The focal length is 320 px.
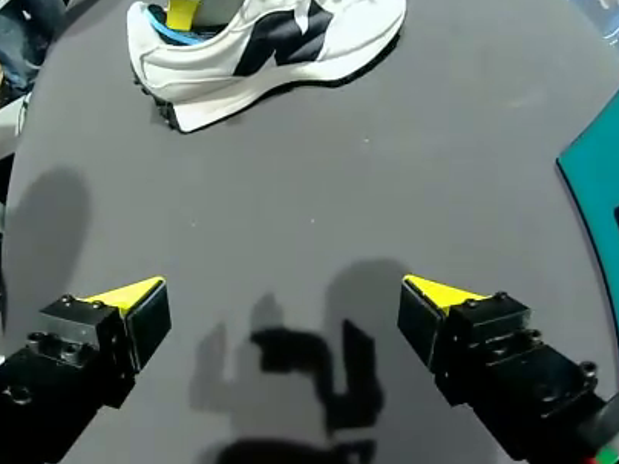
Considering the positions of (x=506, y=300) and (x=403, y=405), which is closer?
(x=506, y=300)

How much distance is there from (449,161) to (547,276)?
0.472 feet

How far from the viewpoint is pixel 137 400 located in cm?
21.5

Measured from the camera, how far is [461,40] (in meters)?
0.316

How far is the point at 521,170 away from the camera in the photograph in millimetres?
263

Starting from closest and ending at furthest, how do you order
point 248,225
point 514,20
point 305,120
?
point 248,225, point 305,120, point 514,20

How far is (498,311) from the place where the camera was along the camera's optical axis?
77 mm

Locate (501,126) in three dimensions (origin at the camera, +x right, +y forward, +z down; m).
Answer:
(0.200, 0.278, -0.097)

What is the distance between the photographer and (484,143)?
0.897 feet

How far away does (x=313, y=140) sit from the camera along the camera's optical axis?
11.00 inches

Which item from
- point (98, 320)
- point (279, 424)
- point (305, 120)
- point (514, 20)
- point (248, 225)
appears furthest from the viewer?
point (514, 20)

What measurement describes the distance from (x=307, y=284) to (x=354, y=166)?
10.6cm

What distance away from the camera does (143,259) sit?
9.88 inches

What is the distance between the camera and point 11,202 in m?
0.267

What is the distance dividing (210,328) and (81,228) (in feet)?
0.528

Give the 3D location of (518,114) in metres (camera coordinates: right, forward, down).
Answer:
(0.230, 0.282, -0.113)

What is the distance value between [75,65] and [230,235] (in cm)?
36.1

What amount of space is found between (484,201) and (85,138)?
1.356 ft

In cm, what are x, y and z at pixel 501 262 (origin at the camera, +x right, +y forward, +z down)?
(16.2, 24.1, 3.3)

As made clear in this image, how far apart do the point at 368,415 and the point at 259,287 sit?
0.429 ft

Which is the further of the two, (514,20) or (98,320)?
(514,20)

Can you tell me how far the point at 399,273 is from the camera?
0.244 meters
